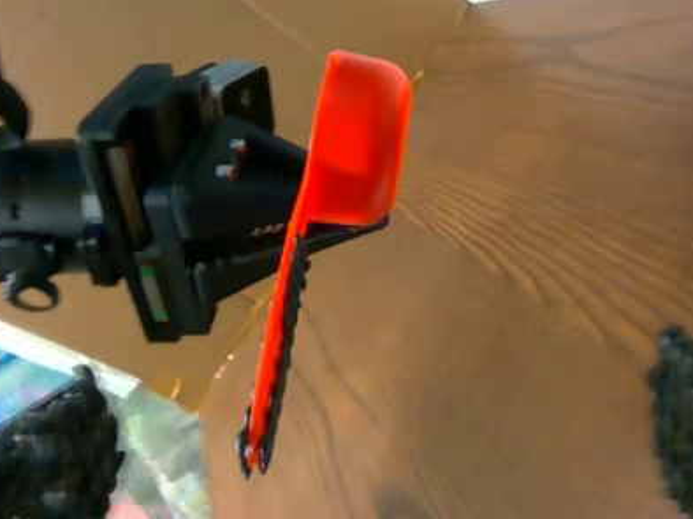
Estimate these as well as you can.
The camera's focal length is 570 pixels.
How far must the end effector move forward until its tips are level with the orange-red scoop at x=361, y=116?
Approx. 0.106 metres
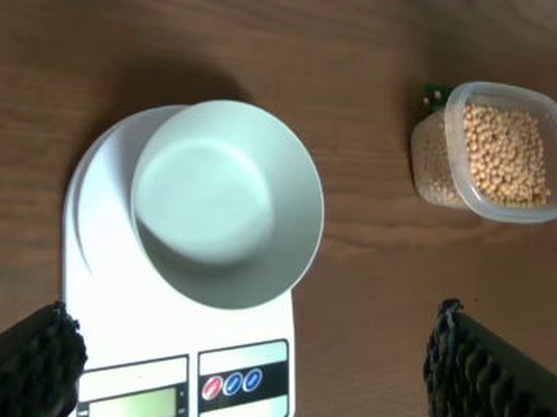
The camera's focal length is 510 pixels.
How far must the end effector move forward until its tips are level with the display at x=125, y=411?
Approx. 0.130 metres
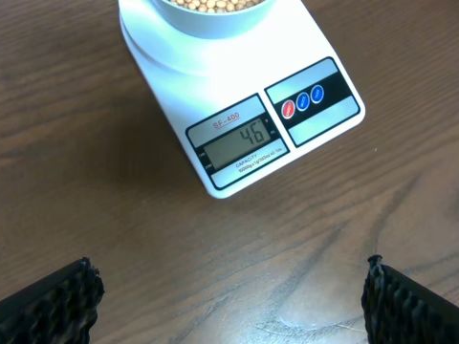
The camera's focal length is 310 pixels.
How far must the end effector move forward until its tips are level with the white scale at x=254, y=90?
Approx. 0.185 metres
